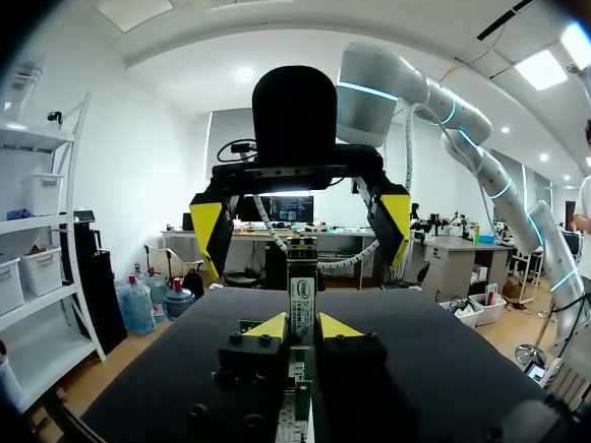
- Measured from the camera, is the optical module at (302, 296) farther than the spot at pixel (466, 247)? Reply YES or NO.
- NO
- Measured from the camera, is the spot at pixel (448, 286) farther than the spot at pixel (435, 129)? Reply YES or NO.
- NO
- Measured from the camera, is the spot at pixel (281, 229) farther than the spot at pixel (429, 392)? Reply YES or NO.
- YES
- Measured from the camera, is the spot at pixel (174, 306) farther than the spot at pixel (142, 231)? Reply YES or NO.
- NO
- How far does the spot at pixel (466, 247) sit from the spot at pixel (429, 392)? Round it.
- 193 centimetres
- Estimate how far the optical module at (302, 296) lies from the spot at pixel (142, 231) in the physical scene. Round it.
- 260 centimetres
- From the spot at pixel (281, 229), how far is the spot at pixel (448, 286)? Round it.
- 196 centimetres
